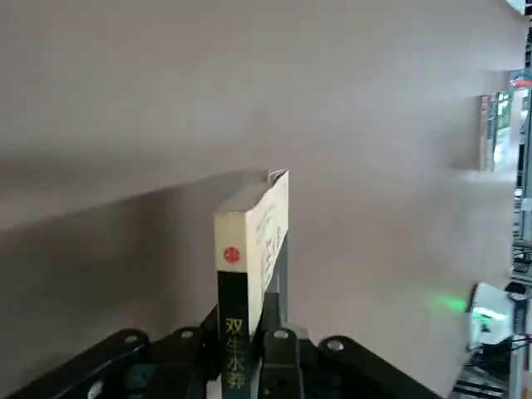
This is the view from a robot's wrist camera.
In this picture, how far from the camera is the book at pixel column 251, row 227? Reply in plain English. The distance from the camera to the book at pixel column 251, row 227 comes out to 11.2 cm.
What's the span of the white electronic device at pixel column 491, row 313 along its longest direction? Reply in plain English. Taking its longest dimension, the white electronic device at pixel column 491, row 313 measures about 18.8 cm.
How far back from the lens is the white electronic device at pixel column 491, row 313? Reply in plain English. The distance between the lens and the white electronic device at pixel column 491, row 313 is 102.6 cm.
